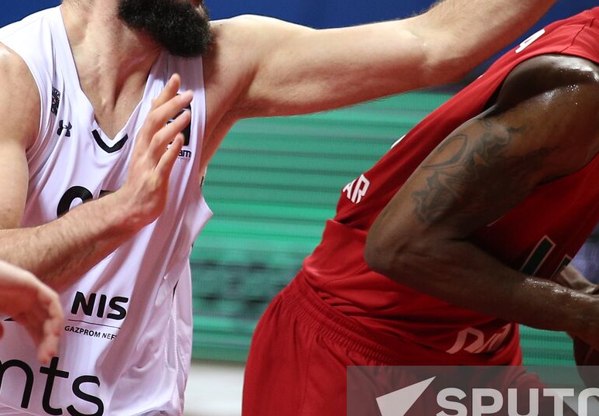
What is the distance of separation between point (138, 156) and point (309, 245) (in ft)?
25.4

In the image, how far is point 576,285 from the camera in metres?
7.24

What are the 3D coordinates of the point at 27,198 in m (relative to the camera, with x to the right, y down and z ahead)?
(-0.62, -0.02, 6.44)

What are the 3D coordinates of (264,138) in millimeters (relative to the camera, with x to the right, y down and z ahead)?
(-174, -345, 13981)

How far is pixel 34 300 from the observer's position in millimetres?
5307

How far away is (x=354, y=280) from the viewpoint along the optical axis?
711 cm

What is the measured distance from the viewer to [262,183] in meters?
13.9

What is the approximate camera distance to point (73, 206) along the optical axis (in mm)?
6468

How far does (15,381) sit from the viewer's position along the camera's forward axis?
20.8 ft

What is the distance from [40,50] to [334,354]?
1130mm

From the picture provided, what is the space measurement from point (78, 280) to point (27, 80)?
470 mm

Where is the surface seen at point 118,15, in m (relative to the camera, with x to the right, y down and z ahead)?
(-0.43, -0.46, 6.78)

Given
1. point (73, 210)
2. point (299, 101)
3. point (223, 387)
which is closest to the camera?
point (73, 210)

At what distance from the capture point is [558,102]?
6.20 m

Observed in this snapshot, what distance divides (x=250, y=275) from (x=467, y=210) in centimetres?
742

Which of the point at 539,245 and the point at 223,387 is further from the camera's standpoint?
the point at 223,387

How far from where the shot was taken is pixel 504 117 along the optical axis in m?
6.32

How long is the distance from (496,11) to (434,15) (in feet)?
1.04

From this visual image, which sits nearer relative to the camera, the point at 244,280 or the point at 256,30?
the point at 256,30

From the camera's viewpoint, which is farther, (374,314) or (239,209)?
(239,209)

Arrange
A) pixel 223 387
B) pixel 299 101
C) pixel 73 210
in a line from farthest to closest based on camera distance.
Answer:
pixel 223 387
pixel 299 101
pixel 73 210

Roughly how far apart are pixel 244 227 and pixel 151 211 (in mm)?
8008

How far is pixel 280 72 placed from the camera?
7112 millimetres
